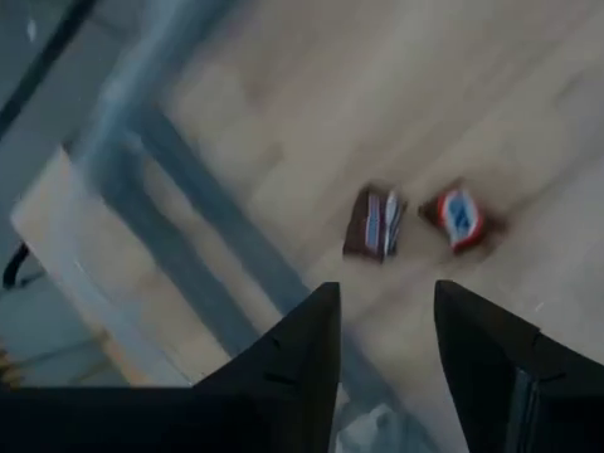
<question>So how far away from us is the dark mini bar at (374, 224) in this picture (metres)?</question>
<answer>Its depth is about 0.258 m.</answer>
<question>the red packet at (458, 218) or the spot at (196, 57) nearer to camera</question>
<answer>That would be the red packet at (458, 218).</answer>
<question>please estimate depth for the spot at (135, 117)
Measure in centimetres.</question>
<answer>I'd estimate 32.5 cm.</answer>
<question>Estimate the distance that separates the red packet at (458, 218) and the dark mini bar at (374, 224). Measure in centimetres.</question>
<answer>It's about 5.2 cm.</answer>
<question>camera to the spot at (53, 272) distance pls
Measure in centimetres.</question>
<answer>About 38.9 cm.</answer>
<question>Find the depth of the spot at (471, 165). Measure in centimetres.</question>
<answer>Roughly 25.1 cm from the viewpoint.</answer>
